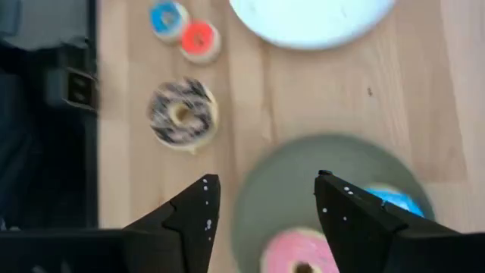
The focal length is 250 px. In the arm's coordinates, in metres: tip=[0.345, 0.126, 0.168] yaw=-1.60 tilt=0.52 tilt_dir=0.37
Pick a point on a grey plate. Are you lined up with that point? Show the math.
Grey plate: at (303, 178)
Going straight down, the gripper lands at: (286, 171)
Gap right in the image: about 0.017 m
Gap up in the image: about -0.008 m
Image right, in the arm's axes = (cos(yaw), sin(yaw)) = (cos(-1.60), sin(-1.60)) = (-0.029, -1.000)
Image up, in the arm's axes = (-sin(yaw), cos(yaw)) = (1.000, -0.029)
Move = gap right * image right + gap up * image up = 0.017 * (-0.029, -1.000) + (-0.008) * (1.000, -0.029) = (-0.008, -0.017) m
New position = tip + move = (0.345, 0.126) + (-0.008, -0.017) = (0.337, 0.109) m
Distance to move = sqrt((-0.008)^2 + (-0.017)^2) = 0.019 m
Lined up (within 0.02 m)? 0.019 < 0.02, so yes
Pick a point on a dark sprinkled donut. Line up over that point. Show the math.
Dark sprinkled donut: at (181, 114)
Going straight down, the gripper lands at: (286, 171)
Gap right in the image: about -0.113 m
Gap up in the image: about 0.063 m
Image right, in the arm's axes = (cos(yaw), sin(yaw)) = (cos(-1.60), sin(-1.60)) = (-0.029, -1.000)
Image up, in the arm's axes = (-sin(yaw), cos(yaw)) = (1.000, -0.029)
Move = gap right * image right + gap up * image up = -0.113 * (-0.029, -1.000) + 0.063 * (1.000, -0.029) = (0.066, 0.111) m
New position = tip + move = (0.345, 0.126) + (0.066, 0.111) = (0.411, 0.237) m
Distance to move = sqrt(0.066^2 + 0.111^2) = 0.129 m
Lined up to begin with (within 0.02 m)? 0.129 >= 0.02, so no
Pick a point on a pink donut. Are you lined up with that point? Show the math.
Pink donut: at (294, 259)
Going straight down, the gripper lands at: (286, 171)
Gap right in the image: about 0.006 m
Gap up in the image: about -0.084 m
Image right, in the arm's axes = (cos(yaw), sin(yaw)) = (cos(-1.60), sin(-1.60)) = (-0.029, -1.000)
Image up, in the arm's axes = (-sin(yaw), cos(yaw)) = (1.000, -0.029)
Move = gap right * image right + gap up * image up = 0.006 * (-0.029, -1.000) + (-0.084) * (1.000, -0.029) = (-0.084, -0.004) m
New position = tip + move = (0.345, 0.126) + (-0.084, -0.004) = (0.261, 0.122) m
Distance to move = sqrt((-0.084)^2 + (-0.004)^2) = 0.084 m
Lined up (within 0.02 m)? 0.084 >= 0.02, so no
